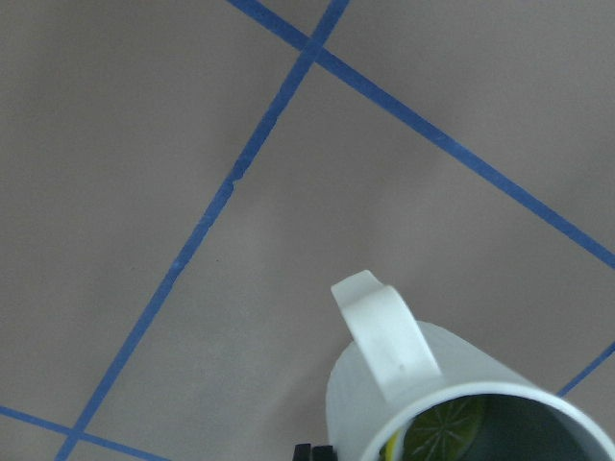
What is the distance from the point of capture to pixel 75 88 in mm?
278

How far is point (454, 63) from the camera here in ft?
0.965

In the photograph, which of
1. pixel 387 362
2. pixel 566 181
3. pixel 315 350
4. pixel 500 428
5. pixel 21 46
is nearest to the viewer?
pixel 387 362

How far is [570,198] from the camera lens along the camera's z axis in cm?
34.9

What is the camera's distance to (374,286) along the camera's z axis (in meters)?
0.183

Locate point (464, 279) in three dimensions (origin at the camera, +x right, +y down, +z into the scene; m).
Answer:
(0.131, 0.039, 0.374)

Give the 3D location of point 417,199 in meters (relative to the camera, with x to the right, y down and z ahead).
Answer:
(0.082, -0.025, 0.336)

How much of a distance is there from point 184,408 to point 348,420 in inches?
11.04

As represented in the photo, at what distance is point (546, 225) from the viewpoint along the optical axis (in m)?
0.358

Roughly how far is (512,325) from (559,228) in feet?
0.322

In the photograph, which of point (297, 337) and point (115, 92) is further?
point (297, 337)

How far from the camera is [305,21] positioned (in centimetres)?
27.4

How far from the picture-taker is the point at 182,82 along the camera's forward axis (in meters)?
0.283

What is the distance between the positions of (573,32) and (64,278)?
1.300 feet

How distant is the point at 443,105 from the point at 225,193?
0.536 ft

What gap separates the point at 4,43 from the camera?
0.863ft

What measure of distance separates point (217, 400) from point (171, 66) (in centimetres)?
28.5

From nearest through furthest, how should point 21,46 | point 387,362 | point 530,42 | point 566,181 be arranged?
point 387,362, point 21,46, point 530,42, point 566,181

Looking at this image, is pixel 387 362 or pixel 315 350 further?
pixel 315 350

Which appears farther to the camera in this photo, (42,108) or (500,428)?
(42,108)

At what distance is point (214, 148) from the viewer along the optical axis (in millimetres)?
304

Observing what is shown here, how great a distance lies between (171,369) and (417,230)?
23.8cm

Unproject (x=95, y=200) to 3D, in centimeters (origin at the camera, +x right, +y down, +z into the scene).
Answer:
(-14.8, -2.3, 31.1)
